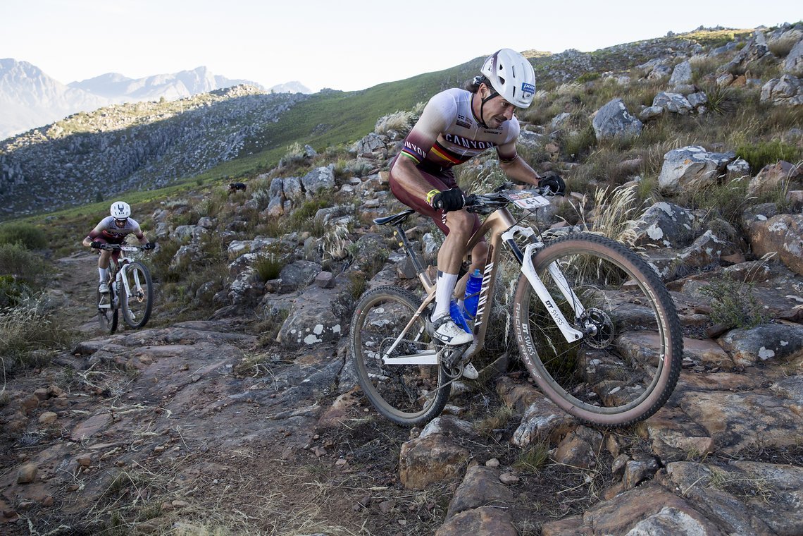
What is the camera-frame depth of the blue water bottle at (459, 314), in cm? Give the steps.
Edge pixels: (453, 298), (471, 333)
Actual size parallel to the image plane ~ 31.0 cm
Apparent size = sqrt((471 - 453)**2 + (333 - 298)**2) = 39 px
Focal length ~ 470 px
Depth = focal length * actual size / apparent size = 470 * 31.0 / 39 = 373.6 cm
